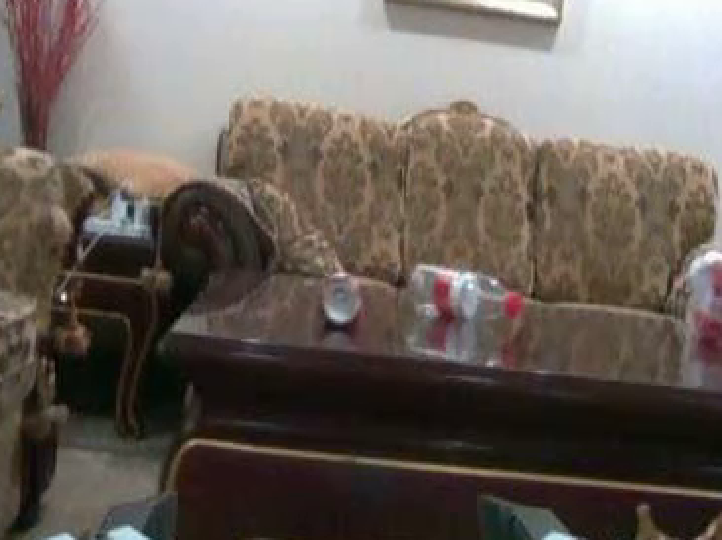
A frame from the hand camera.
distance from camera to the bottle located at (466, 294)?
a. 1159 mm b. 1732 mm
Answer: a
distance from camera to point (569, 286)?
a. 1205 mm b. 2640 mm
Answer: b
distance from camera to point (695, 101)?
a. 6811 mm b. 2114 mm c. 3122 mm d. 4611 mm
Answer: c
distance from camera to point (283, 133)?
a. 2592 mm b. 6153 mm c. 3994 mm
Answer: a
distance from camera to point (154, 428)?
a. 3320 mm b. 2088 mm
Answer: b
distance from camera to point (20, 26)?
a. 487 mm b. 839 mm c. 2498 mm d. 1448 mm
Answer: c
